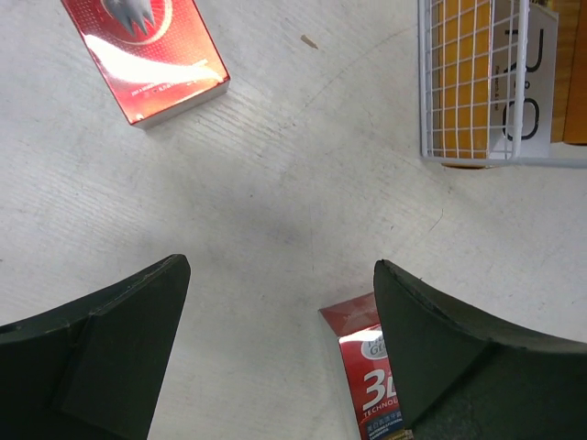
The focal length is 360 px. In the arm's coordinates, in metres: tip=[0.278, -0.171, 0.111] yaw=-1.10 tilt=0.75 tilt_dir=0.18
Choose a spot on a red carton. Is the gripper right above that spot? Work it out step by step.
Red carton: at (151, 49)
Spot straight below the gripper: (249, 225)
Error right in the picture ≈ -0.051 m
Error up in the picture ≈ 0.094 m
Picture right, in the arm's axes = (cos(yaw), sin(yaw)) = (cos(-1.10), sin(-1.10)) = (0.454, -0.891)
Picture up, in the arm's axes = (-sin(yaw), cos(yaw)) = (0.891, 0.454)
Move = error right · picture right + error up · picture up = -0.051 · (0.454, -0.891) + 0.094 · (0.891, 0.454) = (0.061, 0.088) m
New position = tip + move = (0.278, -0.171) + (0.061, 0.088) = (0.339, -0.083) m
Distance to move = √(0.061² + 0.088²) = 0.107 m
Lined up (within 0.02 m)? 0.107 ≥ 0.02, so no
